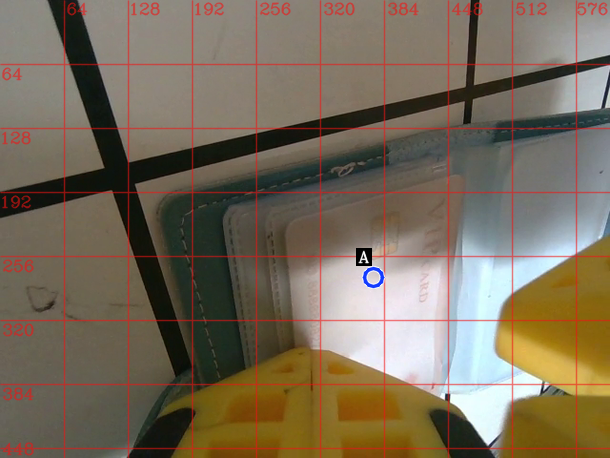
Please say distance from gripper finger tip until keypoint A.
2.8 cm
